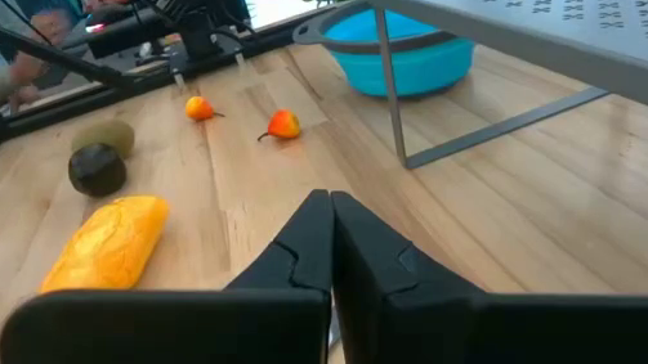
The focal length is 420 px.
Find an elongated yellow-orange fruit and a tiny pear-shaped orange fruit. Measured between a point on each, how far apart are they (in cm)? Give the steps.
Elongated yellow-orange fruit: at (108, 250), depth: about 28.8 cm
Tiny pear-shaped orange fruit: at (282, 127), depth: about 43.9 cm
Offset in the image plane: about 14.5 cm
Depth offset = 43.9 - 28.8 = 15.1 cm
Total distance = sqrt(offset in the image plane^2 + depth offset^2) = sqrt(14.5^2 + 15.1^2) = 20.9 cm
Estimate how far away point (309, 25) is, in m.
0.503
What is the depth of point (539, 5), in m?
0.177
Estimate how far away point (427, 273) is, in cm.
6.4
